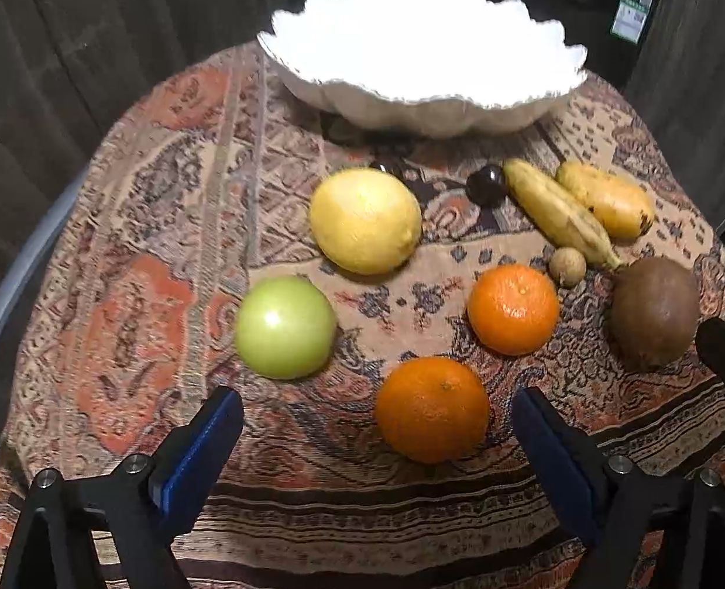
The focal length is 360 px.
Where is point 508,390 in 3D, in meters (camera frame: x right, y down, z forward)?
(0.073, 0.049, 0.167)

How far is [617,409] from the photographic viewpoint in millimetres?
153

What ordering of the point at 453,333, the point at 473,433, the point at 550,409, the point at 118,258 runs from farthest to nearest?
1. the point at 118,258
2. the point at 453,333
3. the point at 473,433
4. the point at 550,409

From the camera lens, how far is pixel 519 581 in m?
0.118

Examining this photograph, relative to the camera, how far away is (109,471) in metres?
0.151

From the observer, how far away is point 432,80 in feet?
0.966

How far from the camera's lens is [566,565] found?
0.118m

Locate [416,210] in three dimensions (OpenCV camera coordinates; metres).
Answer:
(0.027, -0.043, 0.179)

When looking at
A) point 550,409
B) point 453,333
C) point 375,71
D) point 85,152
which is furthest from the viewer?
point 85,152

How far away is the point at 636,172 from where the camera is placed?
23.7 centimetres

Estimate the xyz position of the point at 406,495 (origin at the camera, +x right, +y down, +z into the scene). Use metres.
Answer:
(0.019, 0.092, 0.145)

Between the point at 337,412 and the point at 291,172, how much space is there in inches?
6.70

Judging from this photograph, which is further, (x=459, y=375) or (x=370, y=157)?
(x=370, y=157)

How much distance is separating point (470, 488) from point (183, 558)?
0.493ft

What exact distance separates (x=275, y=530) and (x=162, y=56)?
59.0 cm

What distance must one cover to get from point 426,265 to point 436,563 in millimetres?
160

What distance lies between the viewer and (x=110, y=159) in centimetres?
28.4

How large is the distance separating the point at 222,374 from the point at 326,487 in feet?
0.262

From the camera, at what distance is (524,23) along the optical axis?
0.275 meters

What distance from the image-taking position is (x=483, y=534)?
13.4 centimetres

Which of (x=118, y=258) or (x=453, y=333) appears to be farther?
(x=118, y=258)

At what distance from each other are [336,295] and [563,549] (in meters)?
0.183

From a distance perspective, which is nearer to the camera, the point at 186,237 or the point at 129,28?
the point at 186,237
